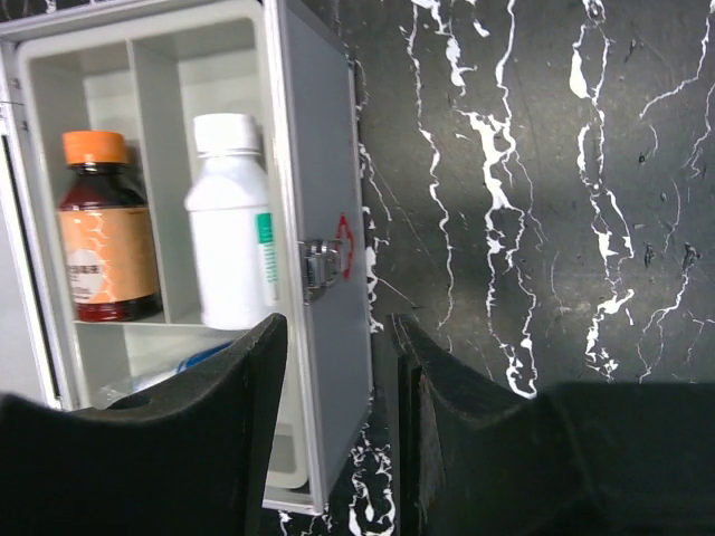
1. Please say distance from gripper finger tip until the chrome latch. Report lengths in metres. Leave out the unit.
0.061
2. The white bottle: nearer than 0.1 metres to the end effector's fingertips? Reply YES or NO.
YES
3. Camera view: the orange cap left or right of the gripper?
left
